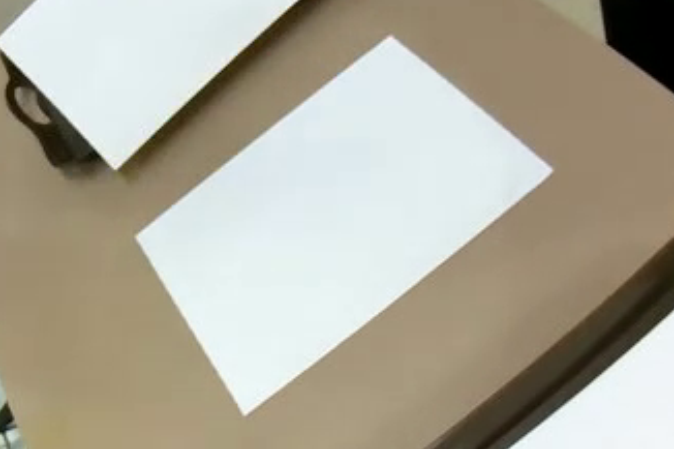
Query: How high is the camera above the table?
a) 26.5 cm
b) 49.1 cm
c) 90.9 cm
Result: b) 49.1 cm
